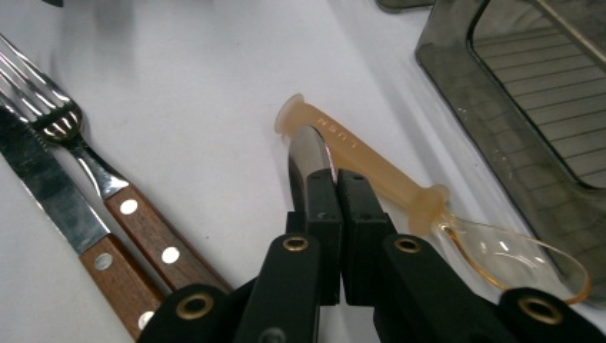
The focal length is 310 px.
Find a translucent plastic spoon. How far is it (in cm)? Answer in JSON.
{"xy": [516, 262], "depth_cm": 12.3}
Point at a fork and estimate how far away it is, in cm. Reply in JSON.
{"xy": [183, 269], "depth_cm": 10.7}
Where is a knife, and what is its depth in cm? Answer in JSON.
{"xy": [129, 289], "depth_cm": 10.3}
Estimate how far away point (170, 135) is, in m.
0.148
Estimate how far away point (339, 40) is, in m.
0.187
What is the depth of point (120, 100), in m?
0.157
